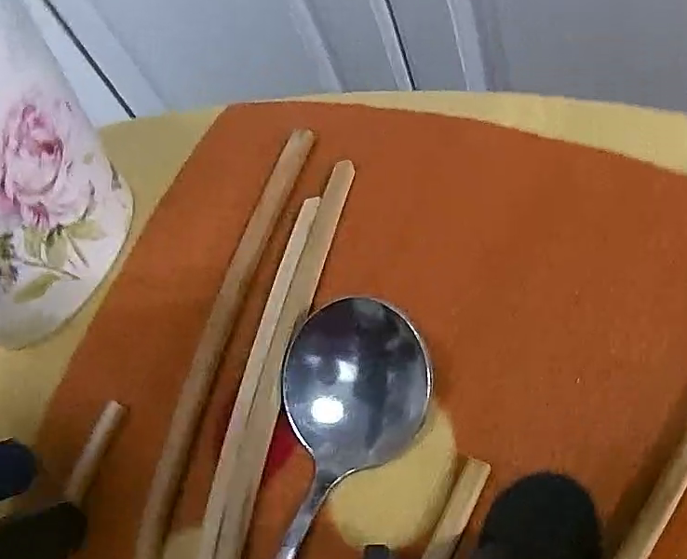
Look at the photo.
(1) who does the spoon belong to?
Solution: can't tell from the photo
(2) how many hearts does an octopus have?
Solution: an octopus has three hearts.
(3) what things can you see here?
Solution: a metal spoon, wooden sticks, an orange cloth, a floral-patterned object, a yellow surface and some dark round-ended parts
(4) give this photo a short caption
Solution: spoon and wooden sticks on an orange cloth
(5) Guess how far the steel spoon located at 356,383 is from the lens.
Solution: 128 millimeters.
